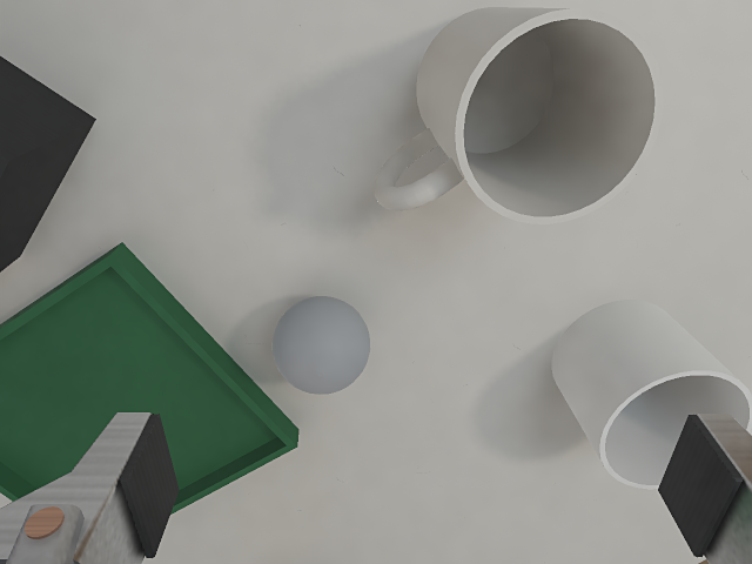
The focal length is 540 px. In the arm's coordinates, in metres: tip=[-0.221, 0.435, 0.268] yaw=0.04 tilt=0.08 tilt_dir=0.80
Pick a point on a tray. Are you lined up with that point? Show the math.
Tray: pixel (126, 371)
Where the gripper would land: (365, 155)
Gap right in the image: about -0.153 m
Gap up in the image: about -0.136 m
Image right, in the arm's axes = (cos(yaw), sin(yaw)) = (cos(0.04), sin(0.04)) = (0.999, 0.040)
Image up, in the arm's axes = (-sin(yaw), cos(yaw)) = (-0.040, 0.999)
Move = gap right * image right + gap up * image up = -0.153 * (0.999, 0.040) + (-0.136) * (-0.040, 0.999) = (-0.147, -0.142) m
New position = tip + move = (-0.221, 0.435) + (-0.147, -0.142) = (-0.368, 0.293) m
Length of the move = sqrt((-0.147)^2 + (-0.142)^2) = 0.204 m
Lined up (within 0.02 m)? 0.204 >= 0.02, so no
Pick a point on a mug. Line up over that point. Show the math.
Mug: pixel (626, 367)
Where the gripper would land: (365, 155)
Gap right in the image: about 0.142 m
Gap up in the image: about -0.105 m
Image right, in the arm's axes = (cos(yaw), sin(yaw)) = (cos(0.04), sin(0.04)) = (0.999, 0.040)
Image up, in the arm's axes = (-sin(yaw), cos(yaw)) = (-0.040, 0.999)
Move = gap right * image right + gap up * image up = 0.142 * (0.999, 0.040) + (-0.105) * (-0.040, 0.999) = (0.146, -0.099) m
New position = tip + move = (-0.221, 0.435) + (0.146, -0.099) = (-0.075, 0.336) m
Length of the move = sqrt(0.146^2 + (-0.099)^2) = 0.176 m
Lined up already (within 0.02 m)? 0.176 >= 0.02, so no
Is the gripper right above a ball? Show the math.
Ball: pixel (321, 344)
Where the gripper would land: (365, 155)
Gap right in the image: about -0.027 m
Gap up in the image: about -0.087 m
Image right, in the arm's axes = (cos(yaw), sin(yaw)) = (cos(0.04), sin(0.04)) = (0.999, 0.040)
Image up, in the arm's axes = (-sin(yaw), cos(yaw)) = (-0.040, 0.999)
Move = gap right * image right + gap up * image up = -0.027 * (0.999, 0.040) + (-0.087) * (-0.040, 0.999) = (-0.023, -0.088) m
New position = tip + move = (-0.221, 0.435) + (-0.023, -0.088) = (-0.244, 0.347) m
Length of the move = sqrt((-0.023)^2 + (-0.088)^2) = 0.091 m
Lined up (within 0.02 m)? 0.091 >= 0.02, so no
